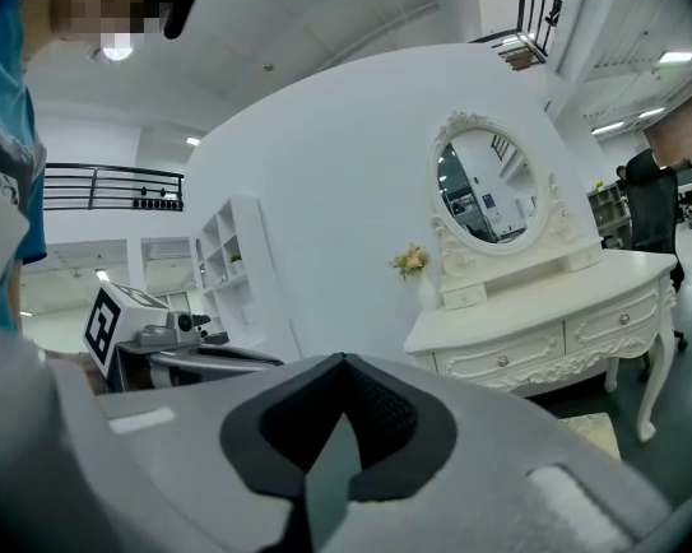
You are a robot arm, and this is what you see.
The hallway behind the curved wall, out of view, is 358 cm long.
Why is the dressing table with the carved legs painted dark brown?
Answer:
It isn't brown; it's cream-white.
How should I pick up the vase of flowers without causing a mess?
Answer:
Grip the vase gently around its body and keep it upright so the flowers don't fall out.
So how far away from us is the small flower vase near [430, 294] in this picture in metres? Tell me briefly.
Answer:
About 0.83m.
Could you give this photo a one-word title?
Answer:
Vanity
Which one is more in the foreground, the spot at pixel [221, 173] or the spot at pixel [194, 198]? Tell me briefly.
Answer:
The spot at pixel [221, 173], it seems.
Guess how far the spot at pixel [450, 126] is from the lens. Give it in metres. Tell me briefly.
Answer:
Somewhere near 0.68m.
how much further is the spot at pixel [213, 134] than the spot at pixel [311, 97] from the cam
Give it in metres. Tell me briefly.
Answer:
Roughly 0.72m.
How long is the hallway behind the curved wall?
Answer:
The hallway behind the curved wall is 358 cm long.
